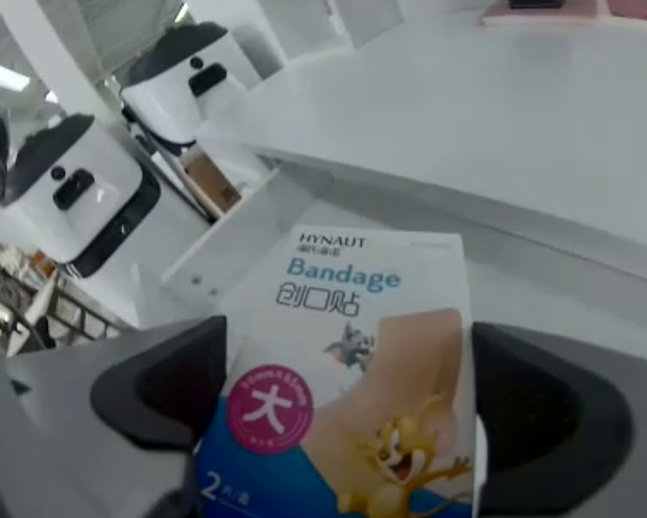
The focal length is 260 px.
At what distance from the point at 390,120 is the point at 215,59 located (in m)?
1.012

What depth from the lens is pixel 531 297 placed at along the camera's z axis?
0.192m

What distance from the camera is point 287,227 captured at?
15.38 inches

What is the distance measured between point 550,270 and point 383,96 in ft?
0.820

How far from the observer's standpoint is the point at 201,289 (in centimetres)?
34.6

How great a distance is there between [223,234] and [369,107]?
24.0cm

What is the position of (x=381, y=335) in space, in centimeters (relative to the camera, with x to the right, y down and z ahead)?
(2.0, 2.7, 8.8)

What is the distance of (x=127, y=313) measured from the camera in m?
1.029

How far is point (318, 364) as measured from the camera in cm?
9.0

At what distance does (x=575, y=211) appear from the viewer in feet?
0.304

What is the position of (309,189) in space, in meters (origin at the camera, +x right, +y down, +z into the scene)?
(-0.022, -0.106, 0.388)

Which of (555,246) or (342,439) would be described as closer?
(342,439)

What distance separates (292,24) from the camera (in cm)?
56.9

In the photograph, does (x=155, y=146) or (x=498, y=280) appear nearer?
(x=498, y=280)

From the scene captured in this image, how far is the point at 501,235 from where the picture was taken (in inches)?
9.10

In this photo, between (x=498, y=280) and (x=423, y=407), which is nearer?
(x=423, y=407)

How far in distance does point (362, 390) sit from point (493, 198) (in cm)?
11.5

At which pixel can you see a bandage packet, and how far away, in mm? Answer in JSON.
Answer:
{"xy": [338, 331], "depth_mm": 94}
